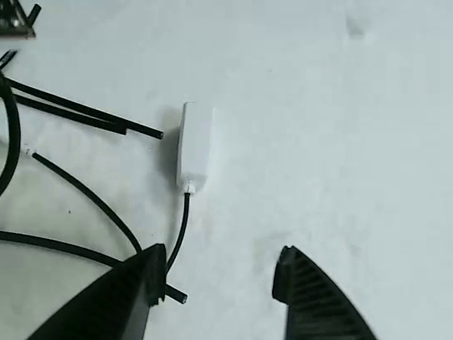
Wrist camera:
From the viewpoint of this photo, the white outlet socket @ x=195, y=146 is 0.22 m away.
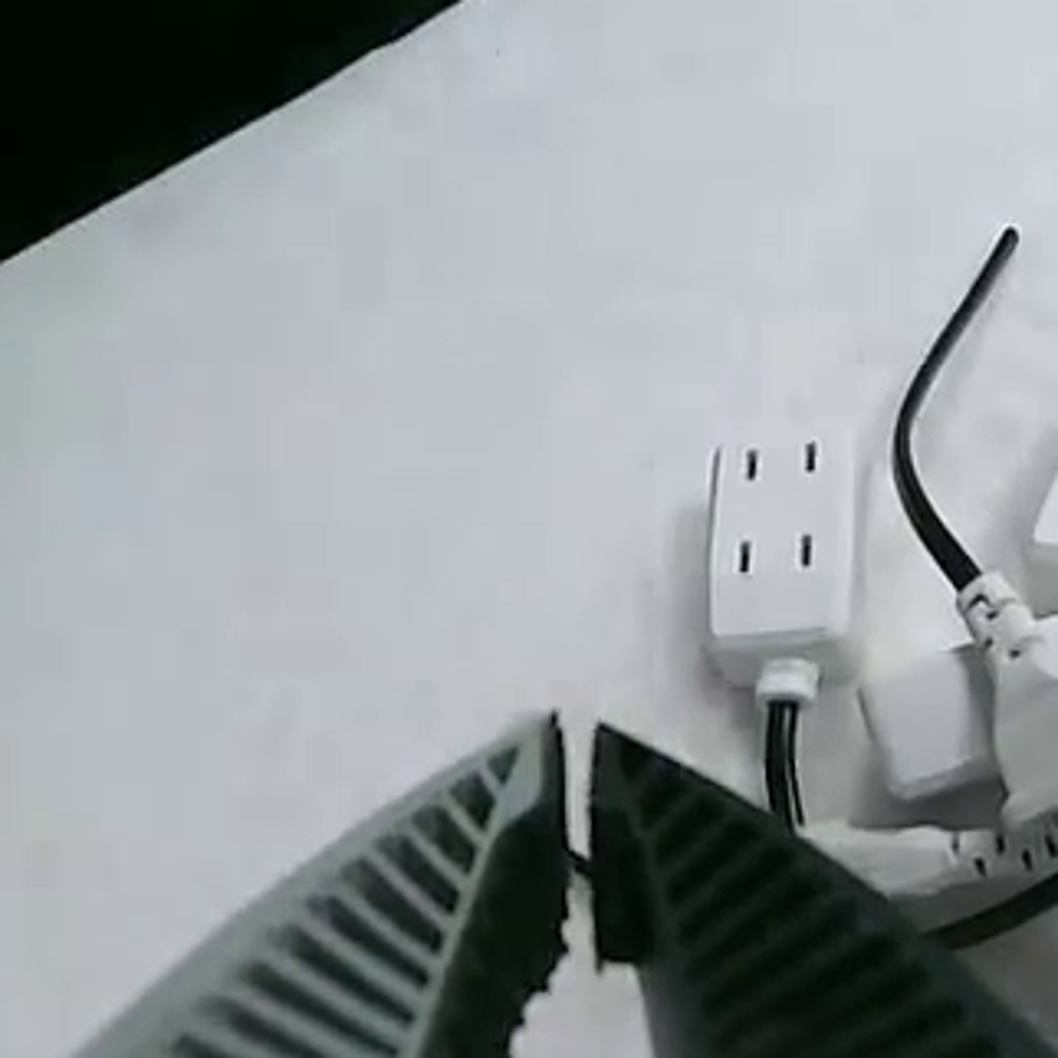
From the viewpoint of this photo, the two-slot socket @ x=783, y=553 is 0.28 m away.
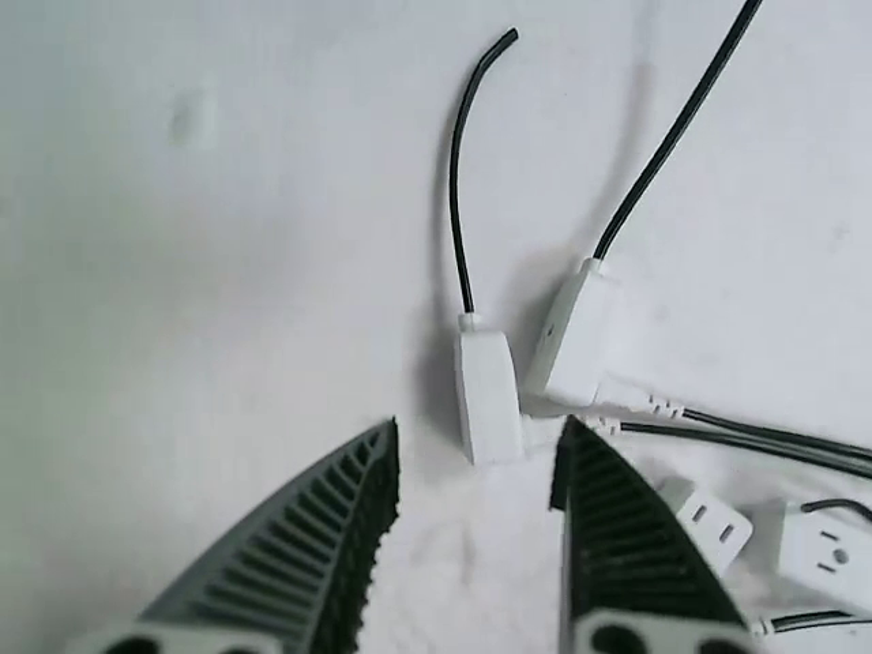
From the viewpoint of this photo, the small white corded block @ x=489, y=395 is 0.22 m away.
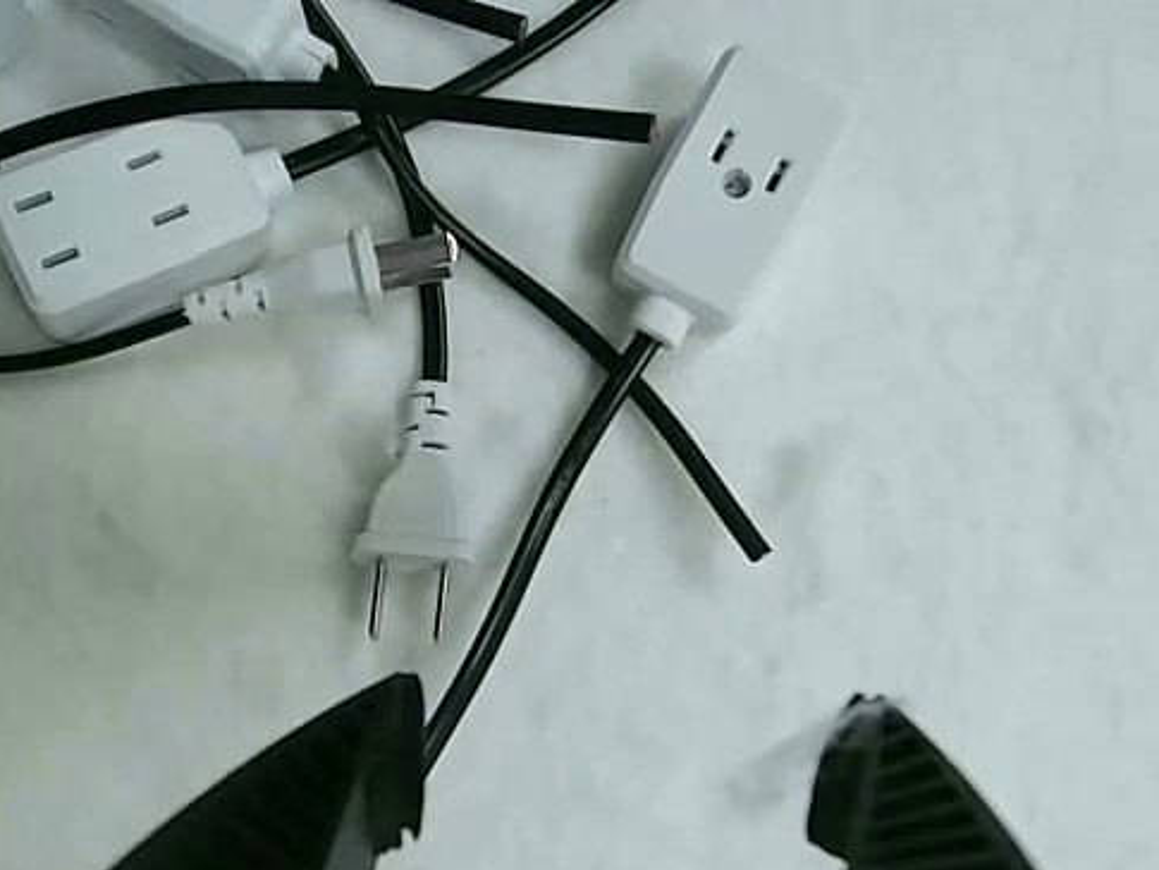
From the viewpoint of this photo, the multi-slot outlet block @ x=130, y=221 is 0.20 m away.
